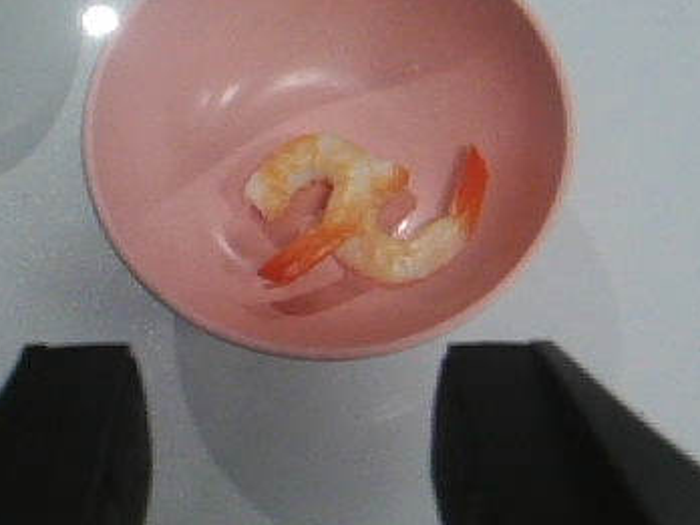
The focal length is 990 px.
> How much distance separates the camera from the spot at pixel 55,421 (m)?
0.095
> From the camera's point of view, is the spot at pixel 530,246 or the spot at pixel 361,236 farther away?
spot at pixel 361,236
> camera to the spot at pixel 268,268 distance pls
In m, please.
0.295
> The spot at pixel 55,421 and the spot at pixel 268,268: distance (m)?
0.200
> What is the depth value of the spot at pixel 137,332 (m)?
0.310
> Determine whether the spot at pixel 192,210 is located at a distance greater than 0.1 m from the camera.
Yes.
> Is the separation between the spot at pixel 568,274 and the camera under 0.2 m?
No.
